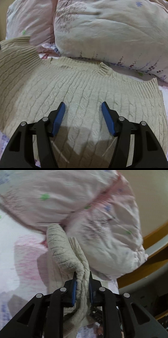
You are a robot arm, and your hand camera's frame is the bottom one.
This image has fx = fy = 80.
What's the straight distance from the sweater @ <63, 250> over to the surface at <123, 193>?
Roughly 27.3 centimeters.
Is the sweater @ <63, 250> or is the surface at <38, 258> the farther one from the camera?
The surface at <38, 258>.
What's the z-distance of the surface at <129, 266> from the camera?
Roughly 39.1 centimeters.
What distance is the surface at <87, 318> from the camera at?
Roughly 21.3 centimeters.
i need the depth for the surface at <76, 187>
Roughly 16.0 centimeters.
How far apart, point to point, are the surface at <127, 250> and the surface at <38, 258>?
Roughly 35.1 centimeters.
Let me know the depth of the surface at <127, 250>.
Roughly 32.6 centimeters.
